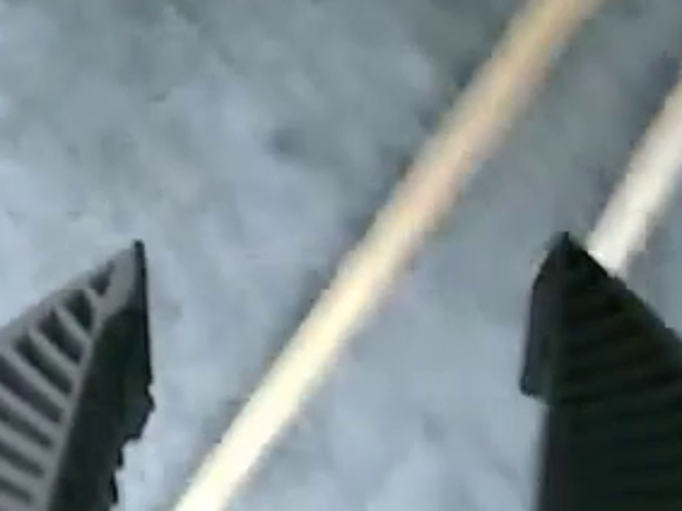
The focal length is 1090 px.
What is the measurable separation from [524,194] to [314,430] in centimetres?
4.9

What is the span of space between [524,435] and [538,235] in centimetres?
3.1

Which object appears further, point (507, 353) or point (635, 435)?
point (507, 353)

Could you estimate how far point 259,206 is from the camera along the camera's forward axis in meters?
0.158

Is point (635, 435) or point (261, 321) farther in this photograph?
point (261, 321)

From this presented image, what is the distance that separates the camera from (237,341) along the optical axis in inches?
6.54

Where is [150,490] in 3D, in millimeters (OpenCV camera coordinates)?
(-30, 37, 176)

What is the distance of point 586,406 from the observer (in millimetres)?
102

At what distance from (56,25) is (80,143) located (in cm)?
1.8

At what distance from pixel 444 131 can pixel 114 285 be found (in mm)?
56

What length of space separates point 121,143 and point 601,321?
7.6 cm

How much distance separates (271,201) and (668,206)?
0.055 metres

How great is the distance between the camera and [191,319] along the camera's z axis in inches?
6.51

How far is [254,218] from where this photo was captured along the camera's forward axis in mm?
159

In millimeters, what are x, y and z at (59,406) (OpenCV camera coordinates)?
(-26, 14, 101)

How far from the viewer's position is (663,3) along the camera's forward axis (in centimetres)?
14.5

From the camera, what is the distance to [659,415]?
0.101 metres

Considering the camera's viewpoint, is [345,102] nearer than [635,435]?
No

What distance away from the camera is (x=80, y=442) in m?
0.100

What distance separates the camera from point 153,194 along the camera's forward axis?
159 millimetres

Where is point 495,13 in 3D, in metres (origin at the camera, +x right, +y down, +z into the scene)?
(0.021, -0.033, 0.147)
